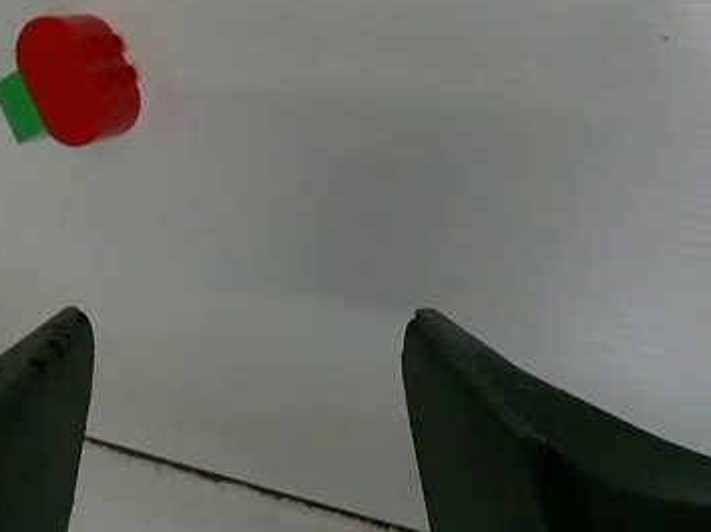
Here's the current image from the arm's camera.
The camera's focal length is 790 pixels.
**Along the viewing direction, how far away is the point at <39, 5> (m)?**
0.371 m

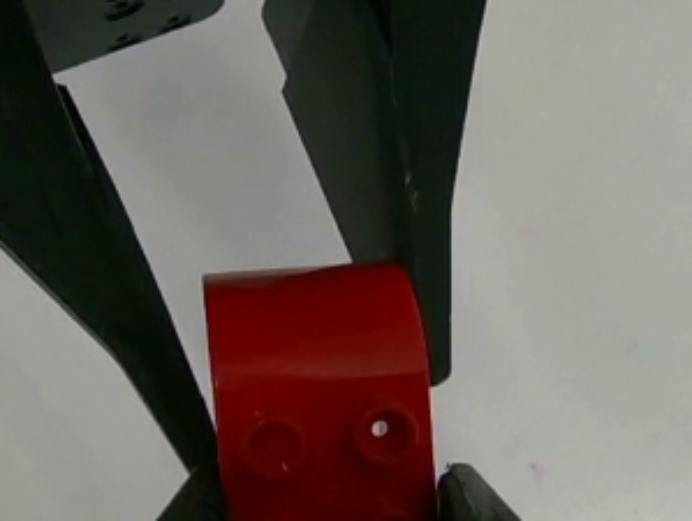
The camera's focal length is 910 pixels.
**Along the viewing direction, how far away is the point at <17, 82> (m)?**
0.102 m

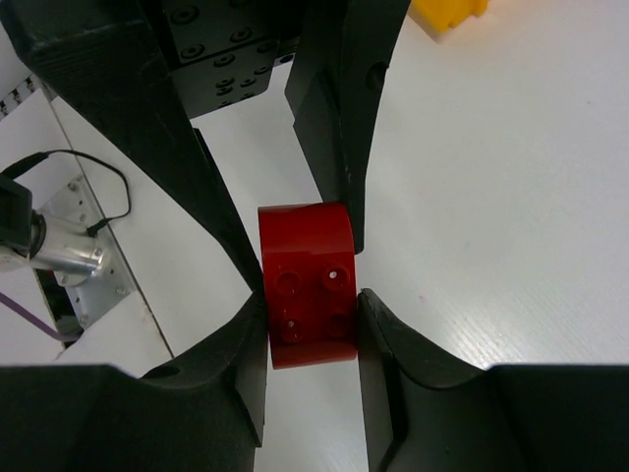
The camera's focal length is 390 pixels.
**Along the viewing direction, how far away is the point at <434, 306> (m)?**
0.372 m

